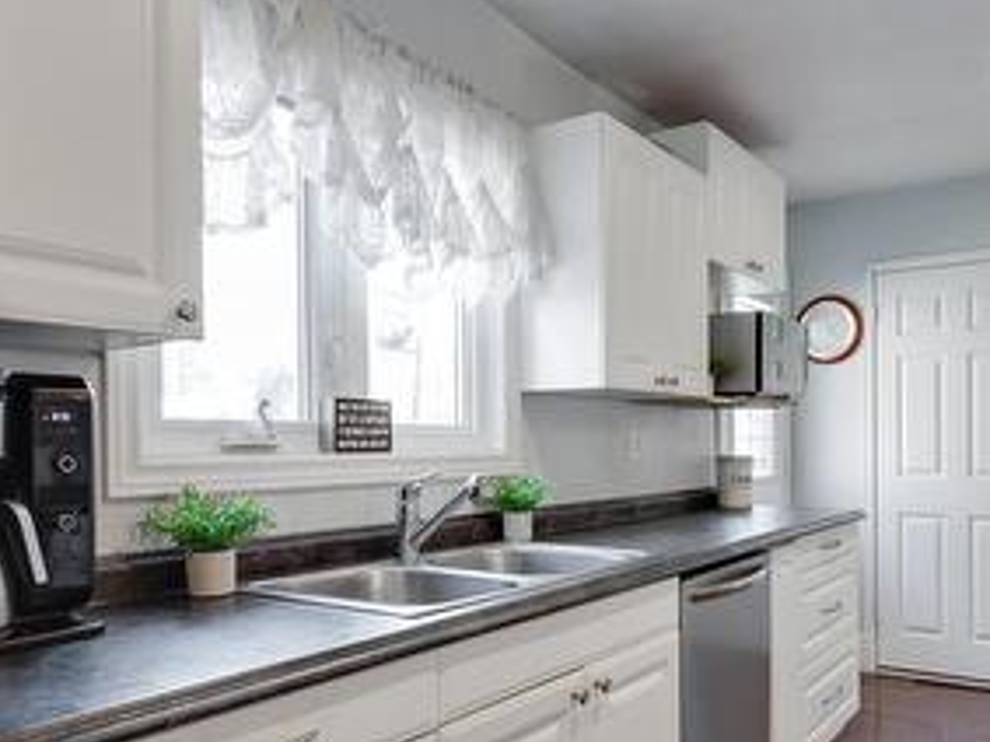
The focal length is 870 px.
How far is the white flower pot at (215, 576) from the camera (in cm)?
159.1
